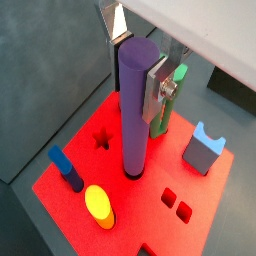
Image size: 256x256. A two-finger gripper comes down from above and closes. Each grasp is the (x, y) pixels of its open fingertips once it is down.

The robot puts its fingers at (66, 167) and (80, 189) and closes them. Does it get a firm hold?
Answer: No

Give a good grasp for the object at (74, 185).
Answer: [[57, 186], [77, 159]]

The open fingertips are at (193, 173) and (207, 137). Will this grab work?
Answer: Yes

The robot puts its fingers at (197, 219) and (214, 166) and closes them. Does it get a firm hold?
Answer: No

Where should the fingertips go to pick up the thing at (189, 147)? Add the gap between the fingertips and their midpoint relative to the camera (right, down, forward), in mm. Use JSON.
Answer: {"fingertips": [[173, 154], [228, 152]], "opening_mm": 82, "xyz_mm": [114, 27, 233]}

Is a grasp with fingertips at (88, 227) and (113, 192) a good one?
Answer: Yes

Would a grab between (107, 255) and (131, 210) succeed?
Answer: No

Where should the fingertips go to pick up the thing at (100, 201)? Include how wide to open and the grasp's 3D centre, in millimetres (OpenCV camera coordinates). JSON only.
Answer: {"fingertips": [[88, 227], [114, 193]], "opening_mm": 45, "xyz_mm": [-30, 79, 203]}

